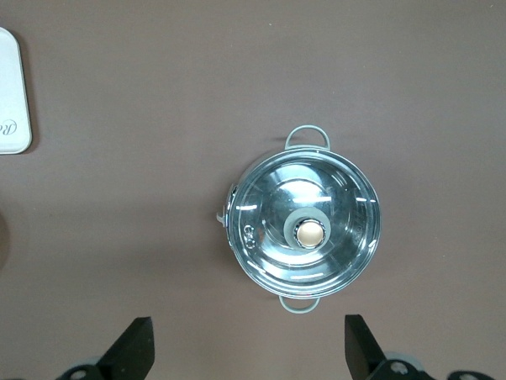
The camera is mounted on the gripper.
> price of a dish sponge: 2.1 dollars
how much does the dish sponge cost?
the dish sponge costs 2.1 dollars.
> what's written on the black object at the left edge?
the object at the left edge is actually white, and only part of a marking on it is visible.
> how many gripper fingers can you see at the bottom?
there are two gripper fingers at the bottom.
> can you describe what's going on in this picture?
a shiny metal pot with a clear lid sits on a plain brownish surface, seen from above. part of a white object with rounded corners pokes in at the left edge. two black gripper fingers show along the bottom.
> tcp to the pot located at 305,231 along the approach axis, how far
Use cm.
32.6
